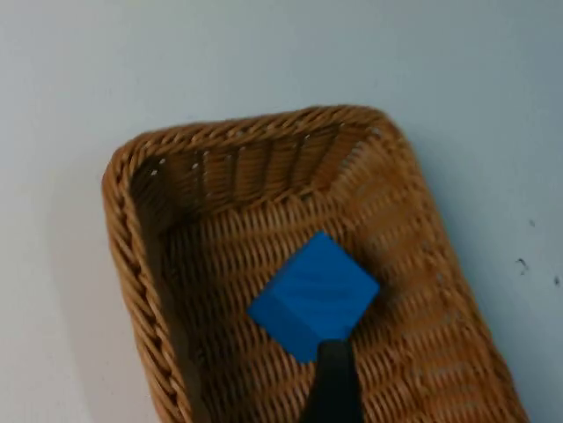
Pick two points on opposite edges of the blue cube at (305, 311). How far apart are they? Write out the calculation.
Physical span ≈ 6.9 cm
Edge pixels: (278, 341), (353, 261)
Span in the image = √((353 - 278)² + (341 - 261)²) = 110 px
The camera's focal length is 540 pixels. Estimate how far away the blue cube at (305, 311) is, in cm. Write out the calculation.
Distance = focal length × physical span / span in the image = 540 × 6.9 / 110 = 33.9 cm
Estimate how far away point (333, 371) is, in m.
0.097
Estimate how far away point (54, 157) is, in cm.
35.8
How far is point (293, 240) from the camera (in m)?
0.386
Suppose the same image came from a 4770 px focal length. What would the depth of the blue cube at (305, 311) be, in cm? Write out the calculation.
Distance = focal length × physical span / span in the image = 4770 × 6.9 / 110 = 299.2 cm
